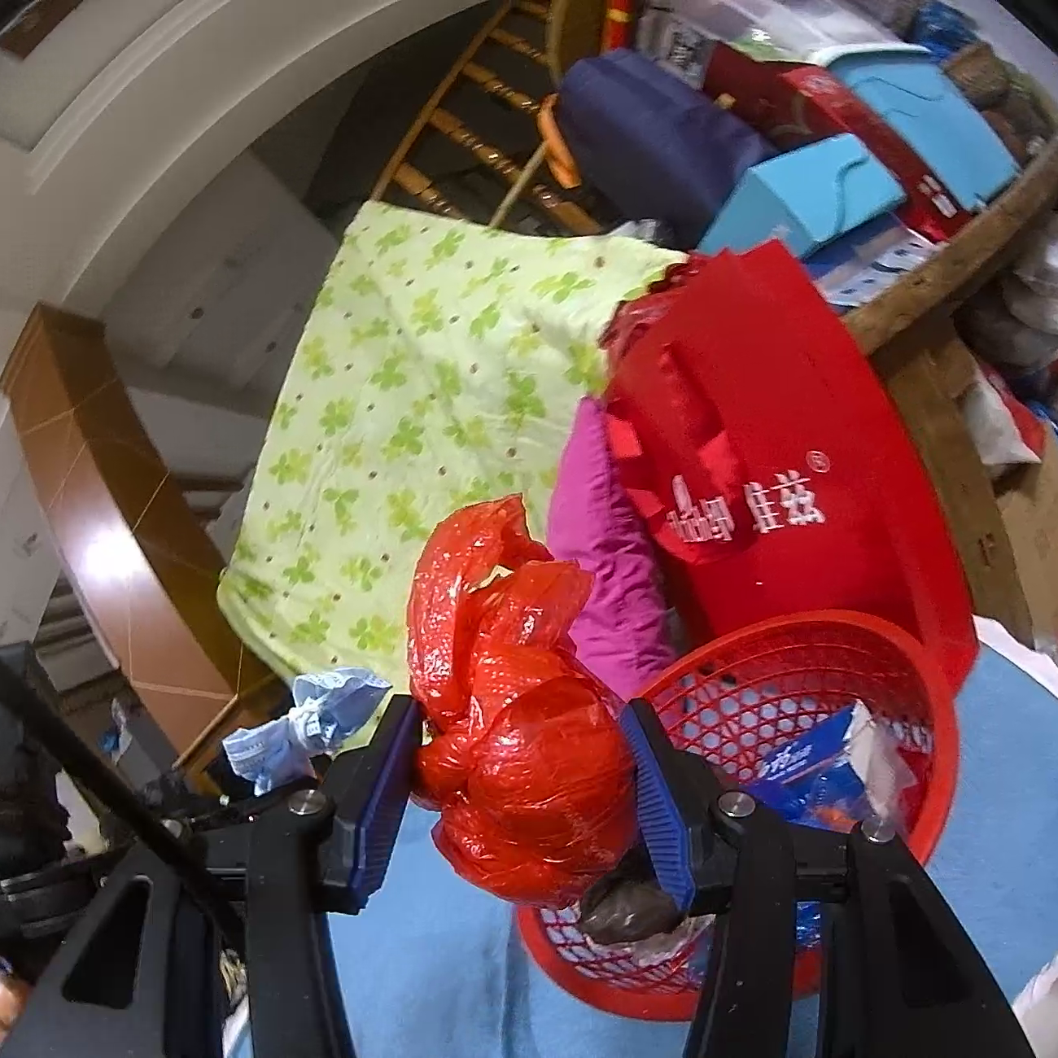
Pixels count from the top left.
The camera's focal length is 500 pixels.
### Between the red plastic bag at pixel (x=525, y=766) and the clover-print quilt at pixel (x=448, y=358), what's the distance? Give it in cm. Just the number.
100.0

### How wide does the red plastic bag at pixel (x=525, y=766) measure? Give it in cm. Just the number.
4.7

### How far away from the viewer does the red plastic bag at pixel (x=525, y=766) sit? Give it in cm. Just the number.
9.9

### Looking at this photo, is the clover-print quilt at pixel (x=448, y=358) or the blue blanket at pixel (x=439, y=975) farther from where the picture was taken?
clover-print quilt

